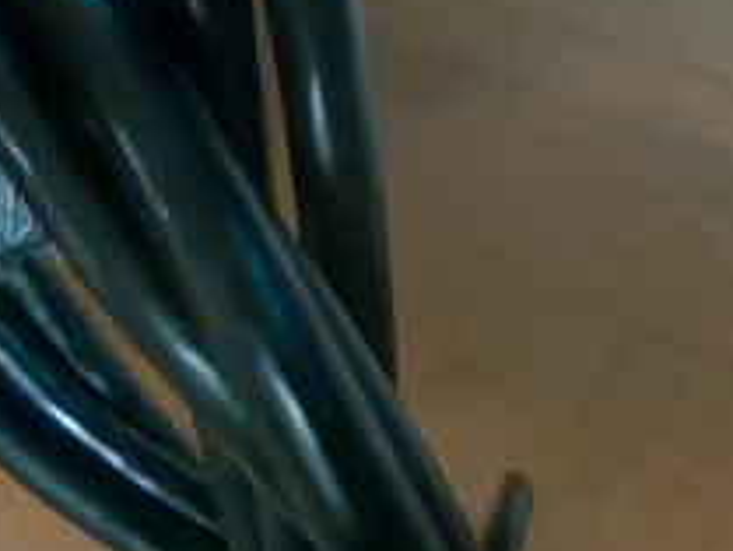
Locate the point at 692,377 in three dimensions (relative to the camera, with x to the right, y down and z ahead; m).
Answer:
(0.142, 0.044, 0.482)

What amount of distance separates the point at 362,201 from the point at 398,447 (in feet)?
0.065

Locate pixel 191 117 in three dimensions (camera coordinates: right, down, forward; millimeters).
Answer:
(-12, -11, 85)

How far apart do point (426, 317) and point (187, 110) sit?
0.467m

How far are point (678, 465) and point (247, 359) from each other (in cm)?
41.0

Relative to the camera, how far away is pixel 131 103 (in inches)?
3.34

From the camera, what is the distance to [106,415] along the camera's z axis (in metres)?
0.120

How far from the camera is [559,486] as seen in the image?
18.57 inches

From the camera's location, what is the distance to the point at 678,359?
0.489 m

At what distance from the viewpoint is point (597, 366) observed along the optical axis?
1.642 ft

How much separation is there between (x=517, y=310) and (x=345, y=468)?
46.1cm

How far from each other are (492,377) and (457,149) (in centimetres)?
15.0

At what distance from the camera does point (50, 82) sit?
3.53 inches

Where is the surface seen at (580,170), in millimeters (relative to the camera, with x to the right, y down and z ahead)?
(110, -54, 576)

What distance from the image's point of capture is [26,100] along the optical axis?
0.290ft

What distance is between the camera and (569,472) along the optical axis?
47.4 centimetres

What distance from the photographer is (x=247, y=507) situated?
0.331ft

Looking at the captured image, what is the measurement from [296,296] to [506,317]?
45.9 cm
